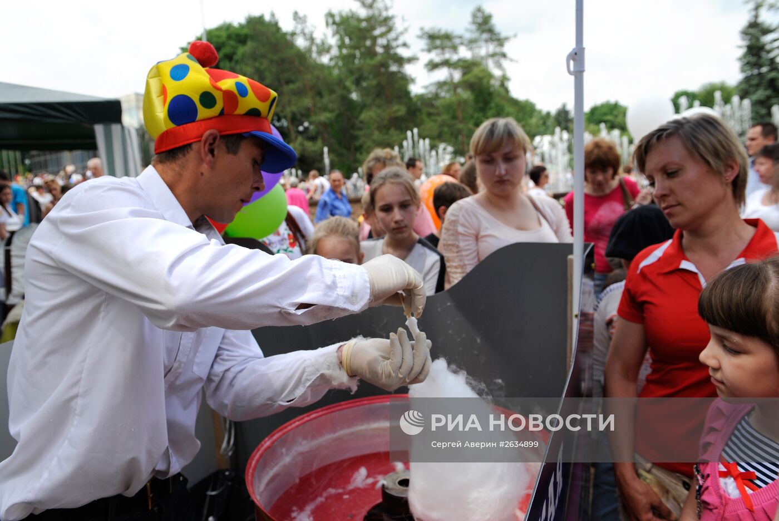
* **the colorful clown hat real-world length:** 12 in
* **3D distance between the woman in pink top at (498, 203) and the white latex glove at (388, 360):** 42 in
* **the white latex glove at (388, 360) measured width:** 4 in
